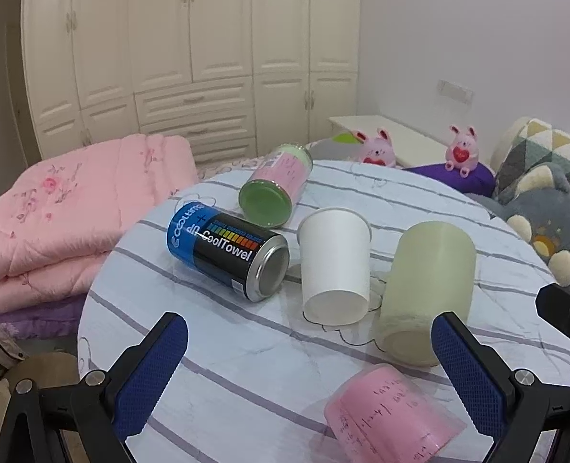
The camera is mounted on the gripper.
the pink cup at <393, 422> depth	11.7 centimeters
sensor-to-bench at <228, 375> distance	20.2 centimeters
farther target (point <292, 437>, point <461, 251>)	point <461, 251>
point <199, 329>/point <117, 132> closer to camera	point <199, 329>
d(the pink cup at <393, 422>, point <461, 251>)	15.0 centimeters
